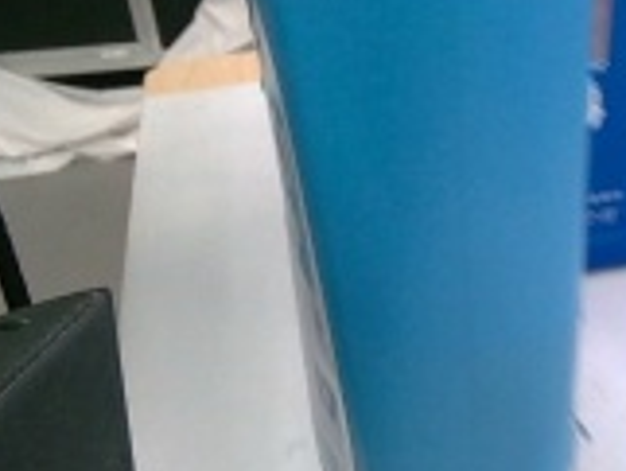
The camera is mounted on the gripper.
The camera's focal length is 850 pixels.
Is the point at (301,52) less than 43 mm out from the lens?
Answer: No
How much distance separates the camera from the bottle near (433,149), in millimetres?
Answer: 97 mm
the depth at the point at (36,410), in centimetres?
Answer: 8.0 cm
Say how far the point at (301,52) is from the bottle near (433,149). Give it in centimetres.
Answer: 1.8 cm
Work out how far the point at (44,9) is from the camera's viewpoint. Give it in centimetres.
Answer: 182.8 cm
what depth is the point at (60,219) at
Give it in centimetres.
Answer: 173.8 cm
